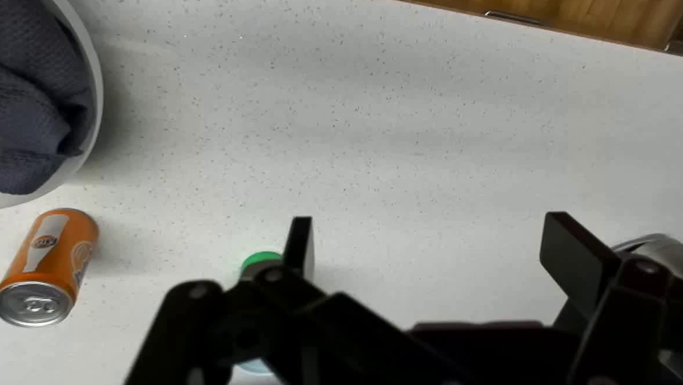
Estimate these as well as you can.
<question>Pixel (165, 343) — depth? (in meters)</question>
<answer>0.092</answer>
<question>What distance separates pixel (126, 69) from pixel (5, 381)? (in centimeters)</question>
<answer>44.1</answer>
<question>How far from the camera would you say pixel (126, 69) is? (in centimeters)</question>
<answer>37.4</answer>
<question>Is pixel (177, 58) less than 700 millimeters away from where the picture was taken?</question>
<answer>Yes</answer>
